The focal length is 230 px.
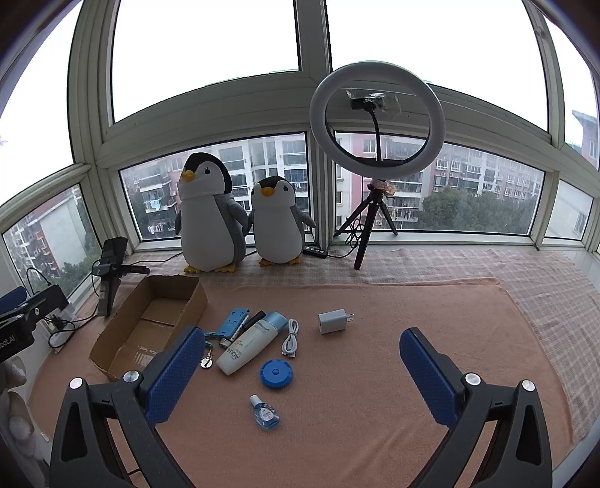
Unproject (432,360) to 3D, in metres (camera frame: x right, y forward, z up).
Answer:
(0.052, 0.075, -0.039)

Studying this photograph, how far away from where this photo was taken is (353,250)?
62.1 cm

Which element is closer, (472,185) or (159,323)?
(159,323)

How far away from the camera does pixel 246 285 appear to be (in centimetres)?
51.7

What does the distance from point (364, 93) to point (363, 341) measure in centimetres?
49.8

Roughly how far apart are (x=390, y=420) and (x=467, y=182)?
2.228ft

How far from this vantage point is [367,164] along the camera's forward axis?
17.41 inches

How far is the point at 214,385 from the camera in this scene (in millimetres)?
313

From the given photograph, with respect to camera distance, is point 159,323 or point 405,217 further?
point 405,217

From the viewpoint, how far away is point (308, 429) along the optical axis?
0.253 meters

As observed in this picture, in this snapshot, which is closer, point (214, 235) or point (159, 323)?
point (159, 323)

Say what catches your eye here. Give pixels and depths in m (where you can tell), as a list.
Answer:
- white AQUA tube (247, 344): 0.354 m
- small blue bottle (265, 412): 0.262 m
- key (206, 361)
- tripod (377, 120)
- white cable (290, 338)
- empty open cardboard box (112, 338): 0.332 m

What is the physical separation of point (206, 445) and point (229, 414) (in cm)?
6.3

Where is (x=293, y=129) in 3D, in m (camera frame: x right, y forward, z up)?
(-0.019, 0.492, 0.315)

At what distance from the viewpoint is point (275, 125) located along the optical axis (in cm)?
46.9

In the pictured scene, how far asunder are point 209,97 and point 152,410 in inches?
23.16

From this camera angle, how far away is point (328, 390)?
0.304m

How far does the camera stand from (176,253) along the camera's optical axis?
666mm
